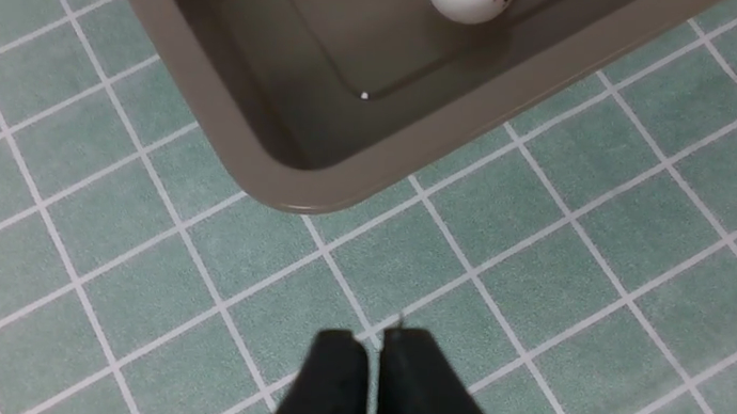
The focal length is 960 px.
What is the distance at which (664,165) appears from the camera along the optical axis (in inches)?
16.13

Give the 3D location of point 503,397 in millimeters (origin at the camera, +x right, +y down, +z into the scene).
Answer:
(52, 74, 379)

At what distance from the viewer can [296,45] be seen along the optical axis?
43.2 centimetres

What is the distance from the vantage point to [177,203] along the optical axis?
16.11 inches

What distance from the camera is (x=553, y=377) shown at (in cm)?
38.1

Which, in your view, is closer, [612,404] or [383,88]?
[612,404]

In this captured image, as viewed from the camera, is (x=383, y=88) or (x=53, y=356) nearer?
(x=53, y=356)

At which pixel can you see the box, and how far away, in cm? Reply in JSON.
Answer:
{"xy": [303, 185], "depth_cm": 31.3}

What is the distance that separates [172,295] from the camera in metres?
0.396

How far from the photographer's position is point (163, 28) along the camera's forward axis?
1.107 ft

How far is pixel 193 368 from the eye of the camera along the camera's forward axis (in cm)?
38.6

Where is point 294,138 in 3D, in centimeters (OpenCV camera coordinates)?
(-3.2, -3.0, 41.6)

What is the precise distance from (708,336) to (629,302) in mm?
32

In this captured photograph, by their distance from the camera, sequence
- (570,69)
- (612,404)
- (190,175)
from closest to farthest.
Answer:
1. (570,69)
2. (612,404)
3. (190,175)

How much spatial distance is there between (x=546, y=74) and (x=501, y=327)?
0.371ft

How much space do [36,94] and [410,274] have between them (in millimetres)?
186

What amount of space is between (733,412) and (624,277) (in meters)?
0.063

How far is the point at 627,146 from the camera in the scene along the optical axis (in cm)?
41.3
